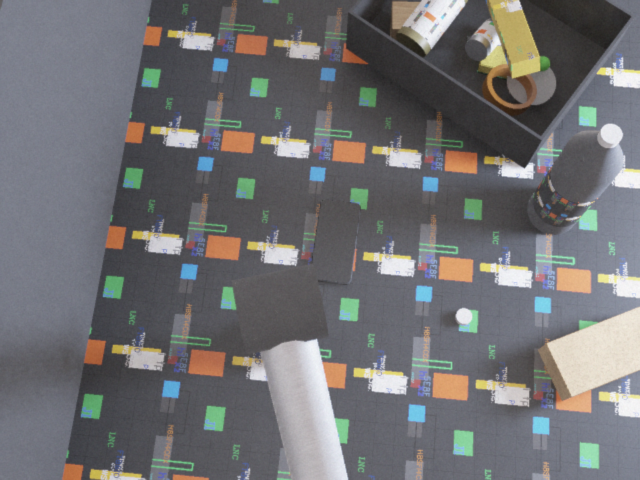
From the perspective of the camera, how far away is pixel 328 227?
1.45 m

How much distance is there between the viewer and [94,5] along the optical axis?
1266 millimetres

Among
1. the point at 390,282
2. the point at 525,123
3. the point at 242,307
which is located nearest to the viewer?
the point at 242,307

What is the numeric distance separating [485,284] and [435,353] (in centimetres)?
14.9

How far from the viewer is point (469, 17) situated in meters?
1.59

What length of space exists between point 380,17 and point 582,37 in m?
0.38

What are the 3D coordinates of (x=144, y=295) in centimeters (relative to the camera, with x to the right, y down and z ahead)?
(-29.7, 9.4, 141.9)

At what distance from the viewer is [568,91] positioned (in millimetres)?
1541

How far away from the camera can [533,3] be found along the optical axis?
1.60 metres

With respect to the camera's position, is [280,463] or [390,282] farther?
[390,282]

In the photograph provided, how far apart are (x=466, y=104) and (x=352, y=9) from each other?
0.846 ft

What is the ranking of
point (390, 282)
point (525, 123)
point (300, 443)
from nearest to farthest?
point (300, 443) → point (390, 282) → point (525, 123)

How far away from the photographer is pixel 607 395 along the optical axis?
1369 millimetres

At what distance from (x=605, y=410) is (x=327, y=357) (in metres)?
0.46

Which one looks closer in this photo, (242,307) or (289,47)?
(242,307)

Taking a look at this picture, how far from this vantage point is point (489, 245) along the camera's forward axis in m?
1.45

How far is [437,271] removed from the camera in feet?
4.71

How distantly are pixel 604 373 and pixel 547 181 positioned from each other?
0.32 m

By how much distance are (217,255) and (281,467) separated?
370 millimetres

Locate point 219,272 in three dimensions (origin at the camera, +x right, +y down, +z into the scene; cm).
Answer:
(-17.2, 5.5, 143.2)

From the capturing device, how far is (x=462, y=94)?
1.43m

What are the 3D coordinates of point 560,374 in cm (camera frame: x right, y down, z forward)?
(38.0, 21.3, 132.6)
